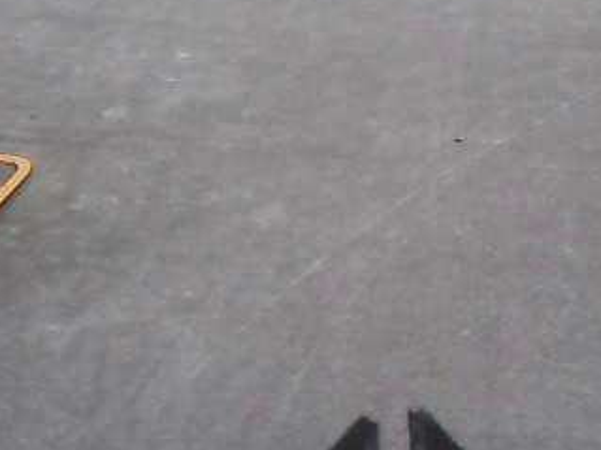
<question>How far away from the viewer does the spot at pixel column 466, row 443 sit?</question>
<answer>It's about 26.9 cm away.</answer>
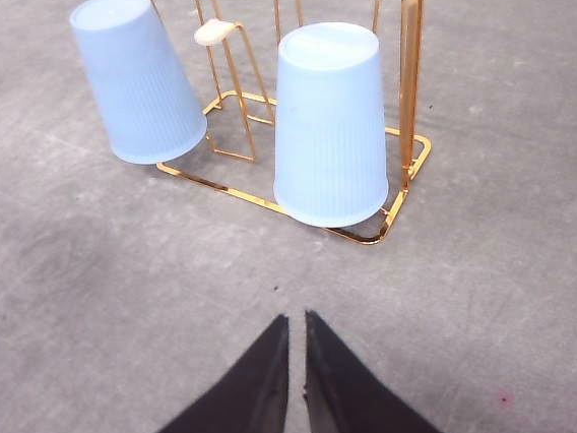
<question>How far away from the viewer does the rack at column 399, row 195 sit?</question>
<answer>It's about 36.8 cm away.</answer>
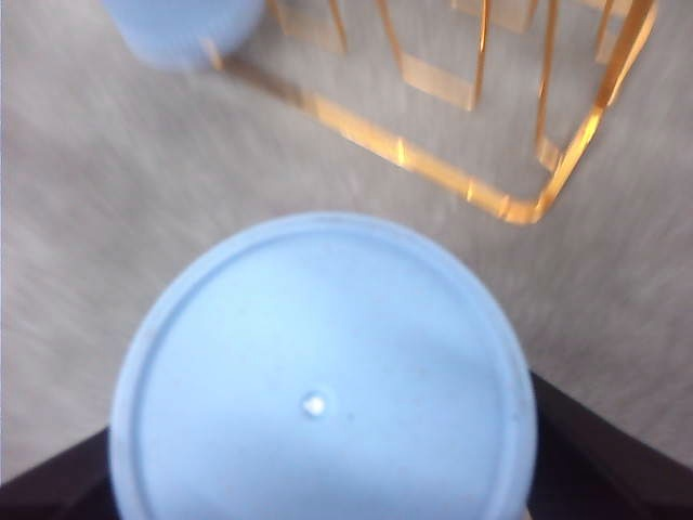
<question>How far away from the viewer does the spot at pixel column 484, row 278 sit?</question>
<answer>It's about 23.7 cm away.</answer>
